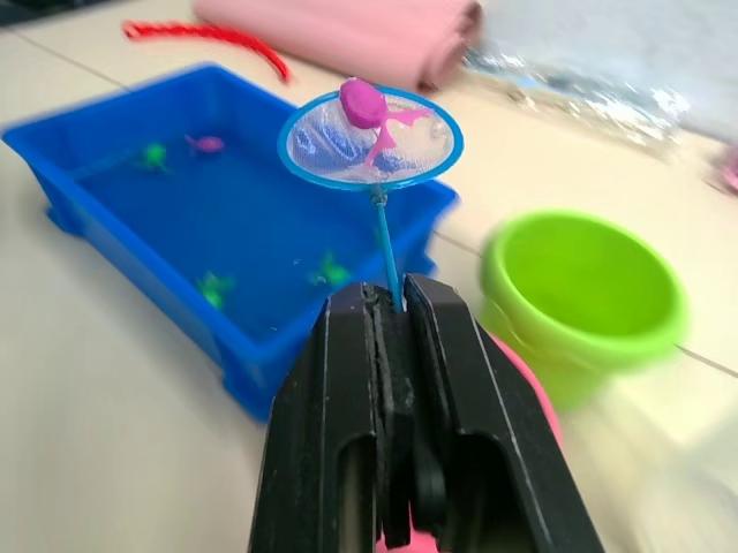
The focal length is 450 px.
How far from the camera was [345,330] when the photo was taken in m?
0.070

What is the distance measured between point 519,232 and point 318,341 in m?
0.228

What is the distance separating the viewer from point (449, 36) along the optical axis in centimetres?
57.7

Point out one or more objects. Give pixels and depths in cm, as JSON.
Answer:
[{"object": "pink fish", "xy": [363, 104], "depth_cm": 18.0}]

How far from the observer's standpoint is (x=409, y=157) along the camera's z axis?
17.8cm

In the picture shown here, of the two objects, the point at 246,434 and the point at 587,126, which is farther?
the point at 587,126

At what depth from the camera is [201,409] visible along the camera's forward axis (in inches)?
11.12

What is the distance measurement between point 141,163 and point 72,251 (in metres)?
0.103

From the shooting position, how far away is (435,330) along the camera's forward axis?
0.069 meters

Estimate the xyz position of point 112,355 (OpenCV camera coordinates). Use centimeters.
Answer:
(-17.7, 5.7, 30.6)

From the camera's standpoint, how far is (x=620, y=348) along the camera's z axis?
0.741 feet

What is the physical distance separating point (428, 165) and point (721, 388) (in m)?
0.285

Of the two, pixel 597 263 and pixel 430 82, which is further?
pixel 430 82

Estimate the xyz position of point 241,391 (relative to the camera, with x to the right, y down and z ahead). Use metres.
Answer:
(-0.078, 0.072, 0.272)

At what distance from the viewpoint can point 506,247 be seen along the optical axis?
0.269 meters

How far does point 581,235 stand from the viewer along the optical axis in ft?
0.930

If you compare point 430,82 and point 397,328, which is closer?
point 397,328

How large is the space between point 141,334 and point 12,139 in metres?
0.175
